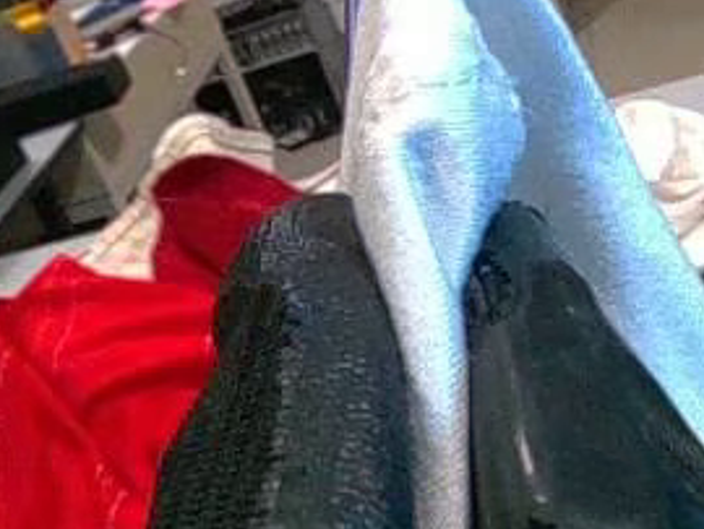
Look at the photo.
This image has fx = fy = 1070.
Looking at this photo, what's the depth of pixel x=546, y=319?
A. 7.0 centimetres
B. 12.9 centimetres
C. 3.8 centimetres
A
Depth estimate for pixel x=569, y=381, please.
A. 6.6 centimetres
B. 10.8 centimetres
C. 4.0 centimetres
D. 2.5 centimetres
A
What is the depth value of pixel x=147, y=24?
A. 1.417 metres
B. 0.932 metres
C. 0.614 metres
A
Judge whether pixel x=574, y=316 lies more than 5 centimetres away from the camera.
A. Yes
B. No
A
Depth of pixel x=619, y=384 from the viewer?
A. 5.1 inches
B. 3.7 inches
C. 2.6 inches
C
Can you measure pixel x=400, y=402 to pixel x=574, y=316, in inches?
0.5 inches
